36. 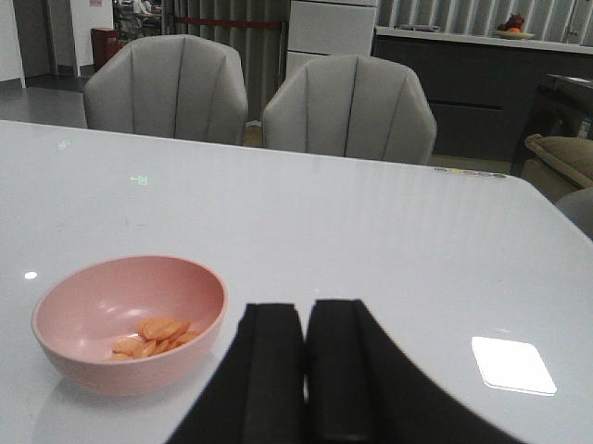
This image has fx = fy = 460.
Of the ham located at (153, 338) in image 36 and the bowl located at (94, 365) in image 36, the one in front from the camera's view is the bowl.
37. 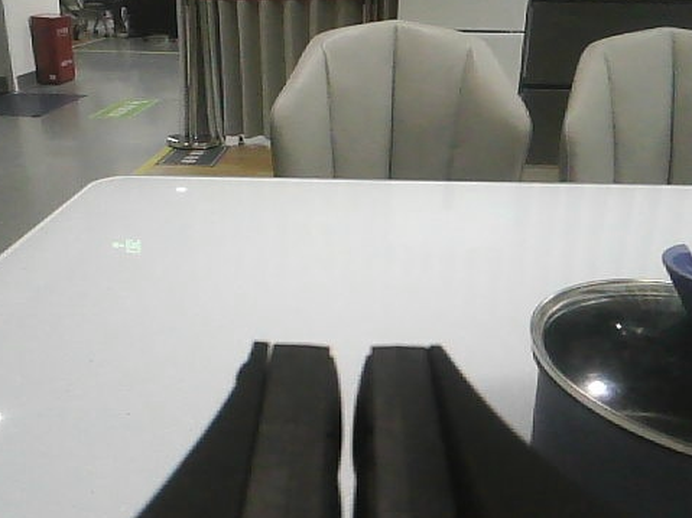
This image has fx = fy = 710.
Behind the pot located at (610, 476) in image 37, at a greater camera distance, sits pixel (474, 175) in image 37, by 1008 mm.
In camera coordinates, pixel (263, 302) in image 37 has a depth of 595 mm.
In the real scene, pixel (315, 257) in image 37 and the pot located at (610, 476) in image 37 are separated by 408 mm, point to point.
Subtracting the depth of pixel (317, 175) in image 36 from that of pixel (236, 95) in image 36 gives 482 mm.
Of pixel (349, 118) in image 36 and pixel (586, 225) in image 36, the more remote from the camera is pixel (349, 118) in image 36.
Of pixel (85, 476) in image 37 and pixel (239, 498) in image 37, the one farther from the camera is pixel (85, 476) in image 37.
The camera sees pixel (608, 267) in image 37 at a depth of 672 mm.
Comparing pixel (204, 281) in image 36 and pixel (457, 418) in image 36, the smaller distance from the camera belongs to pixel (457, 418) in image 36.
